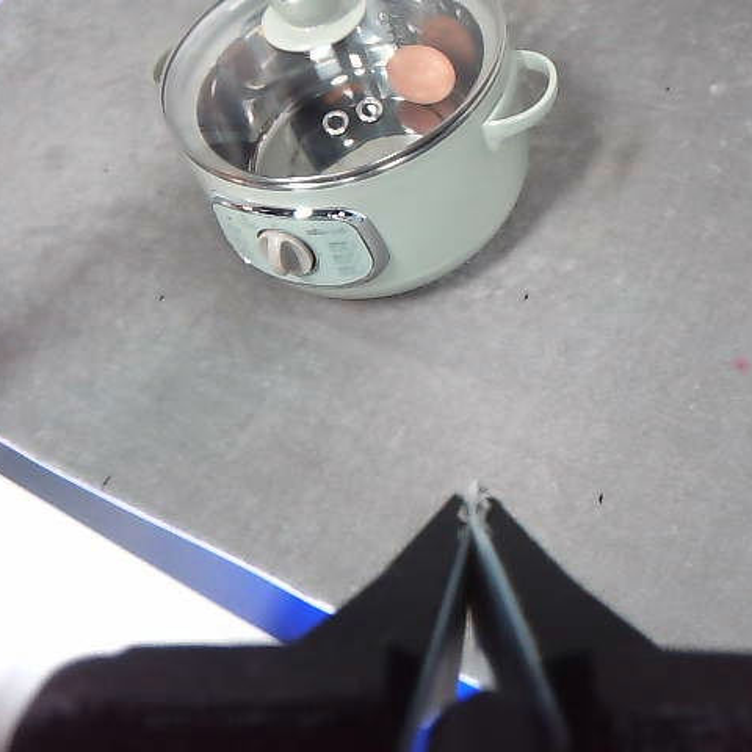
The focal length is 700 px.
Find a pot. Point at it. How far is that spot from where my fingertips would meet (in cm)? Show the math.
Where the fingertips would meet: at (478, 509), depth ≈ 13.4 cm
Pot: at (350, 132), depth ≈ 56.7 cm
Ahead = object depth − fingertip depth = 56.7 − 13.4 = 43.3 cm
Right of the fingertips ≈ -10.3 cm
Down from the fingertips ≈ -21.9 cm
Total distance = √(ahead² + right² + down²) = √(43.3² + (-10.3)² + (-21.9)²) = 49.6 cm
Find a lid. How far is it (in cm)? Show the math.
Location: (290, 93)
Edge pixels: (162, 94), (481, 94)
Size in the image = 481 − 162 = 319 px
Real size ≈ 22.0 cm
Distance = focal length × real size ÷ size in the image = 700 × 22.0 ÷ 319 = 48.3 cm
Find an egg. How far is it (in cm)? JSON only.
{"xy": [420, 71], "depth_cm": 53.7}
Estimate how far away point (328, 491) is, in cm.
47.1
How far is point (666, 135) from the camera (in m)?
0.574
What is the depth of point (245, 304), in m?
0.556
